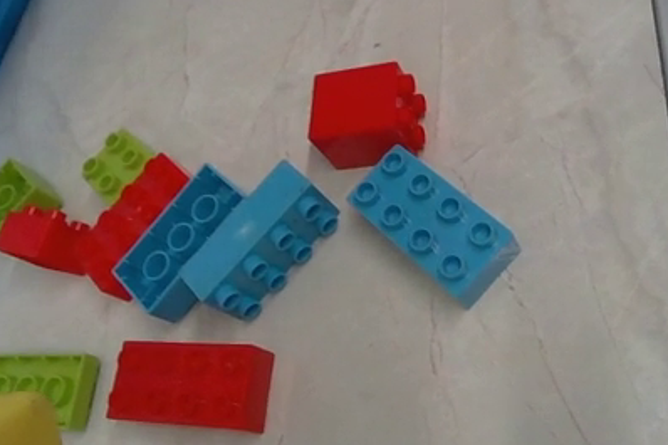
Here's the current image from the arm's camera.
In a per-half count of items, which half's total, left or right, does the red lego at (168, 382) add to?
left
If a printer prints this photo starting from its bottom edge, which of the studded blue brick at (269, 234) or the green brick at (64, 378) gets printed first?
the green brick
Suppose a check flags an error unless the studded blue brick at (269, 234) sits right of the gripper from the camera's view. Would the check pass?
no
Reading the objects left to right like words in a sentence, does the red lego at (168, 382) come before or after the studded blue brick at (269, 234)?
before
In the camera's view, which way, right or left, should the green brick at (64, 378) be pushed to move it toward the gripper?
right
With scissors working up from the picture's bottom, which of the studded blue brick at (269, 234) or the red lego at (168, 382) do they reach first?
the red lego
